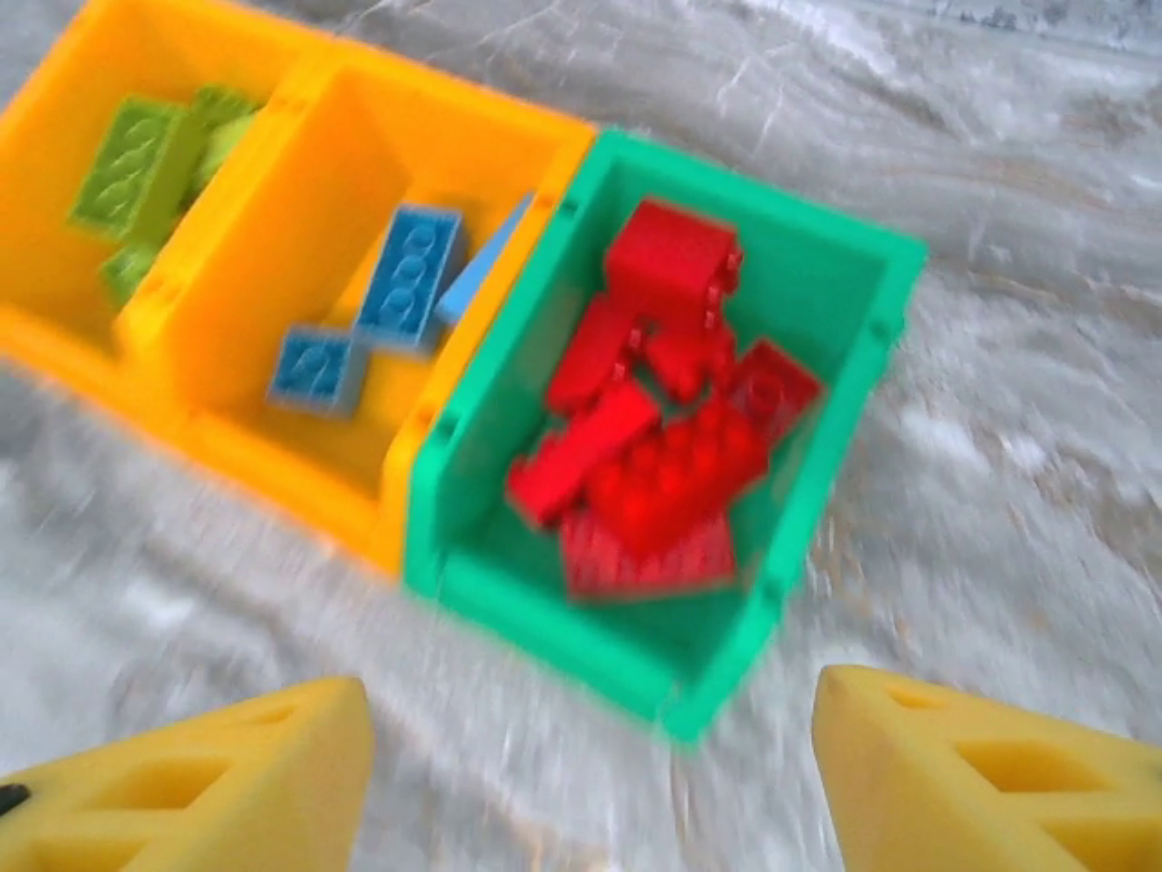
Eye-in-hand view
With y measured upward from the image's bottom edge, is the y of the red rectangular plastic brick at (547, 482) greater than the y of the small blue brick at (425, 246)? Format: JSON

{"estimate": "no"}

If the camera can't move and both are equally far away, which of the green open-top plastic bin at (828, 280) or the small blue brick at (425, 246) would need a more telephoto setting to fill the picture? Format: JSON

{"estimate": "the small blue brick"}

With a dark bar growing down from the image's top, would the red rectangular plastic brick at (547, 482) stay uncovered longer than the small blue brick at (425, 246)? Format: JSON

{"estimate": "yes"}

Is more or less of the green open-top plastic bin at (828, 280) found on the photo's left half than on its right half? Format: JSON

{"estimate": "less"}

